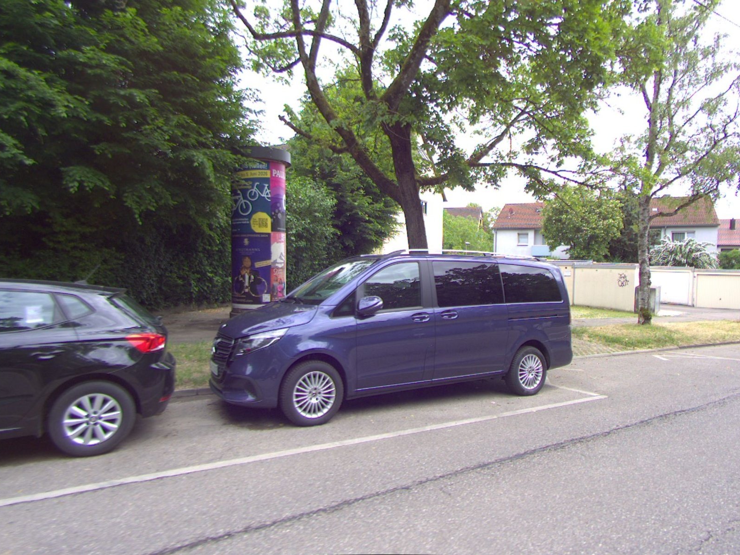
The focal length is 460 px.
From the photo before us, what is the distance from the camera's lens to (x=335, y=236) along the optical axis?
23.3 metres

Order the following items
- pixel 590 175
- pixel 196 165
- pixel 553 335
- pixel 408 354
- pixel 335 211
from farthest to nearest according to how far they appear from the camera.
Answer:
1. pixel 335 211
2. pixel 590 175
3. pixel 196 165
4. pixel 553 335
5. pixel 408 354

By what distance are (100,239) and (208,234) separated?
3003mm

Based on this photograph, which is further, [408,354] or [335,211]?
[335,211]

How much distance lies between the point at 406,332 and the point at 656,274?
3187cm

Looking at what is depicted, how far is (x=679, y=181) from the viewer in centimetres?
1498

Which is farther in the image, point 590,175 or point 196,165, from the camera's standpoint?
point 590,175

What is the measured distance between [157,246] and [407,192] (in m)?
7.00

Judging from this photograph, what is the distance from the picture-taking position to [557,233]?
40444 mm

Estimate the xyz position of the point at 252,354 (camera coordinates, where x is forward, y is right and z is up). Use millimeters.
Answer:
(4638, -1178, -744)

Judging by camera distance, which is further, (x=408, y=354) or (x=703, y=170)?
(x=703, y=170)

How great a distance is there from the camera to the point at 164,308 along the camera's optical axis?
12.7 meters

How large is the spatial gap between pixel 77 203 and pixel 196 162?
9.34 ft

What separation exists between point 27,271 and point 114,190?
7.26ft

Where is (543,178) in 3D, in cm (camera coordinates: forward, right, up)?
(1192, 462, 253)

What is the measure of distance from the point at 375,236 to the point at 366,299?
16.7 m

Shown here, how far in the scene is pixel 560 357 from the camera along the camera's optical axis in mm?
6657

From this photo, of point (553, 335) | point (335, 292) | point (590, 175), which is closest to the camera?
point (335, 292)

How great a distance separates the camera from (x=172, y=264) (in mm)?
12678

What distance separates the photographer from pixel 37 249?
9.59 metres

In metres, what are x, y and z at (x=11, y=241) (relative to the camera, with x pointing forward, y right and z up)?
(9.98, -7.57, 0.73)

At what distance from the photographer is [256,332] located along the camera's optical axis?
474cm

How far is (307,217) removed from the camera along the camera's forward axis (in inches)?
677
